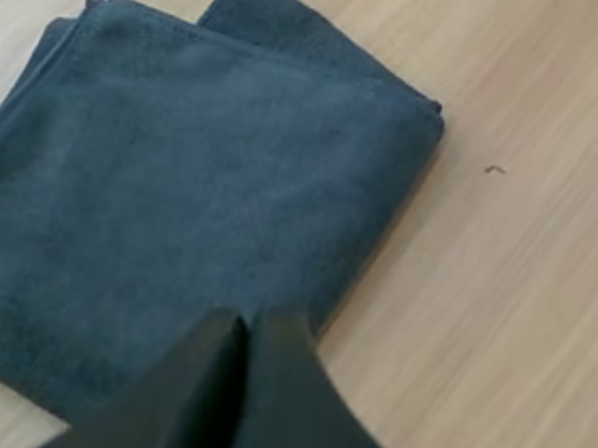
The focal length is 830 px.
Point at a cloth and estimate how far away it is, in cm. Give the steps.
Location: (171, 169)
Opposite edges: (13, 387), (306, 7)
Apparent size = √((306 - 13)² + (387 - 7)²) = 480 px
Physical size ≈ 22.4 cm
Depth = focal length · physical size / apparent size = 830 · 22.4 / 480 = 38.7 cm
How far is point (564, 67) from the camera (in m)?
0.42
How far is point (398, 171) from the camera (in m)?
0.38
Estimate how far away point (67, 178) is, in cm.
38.5
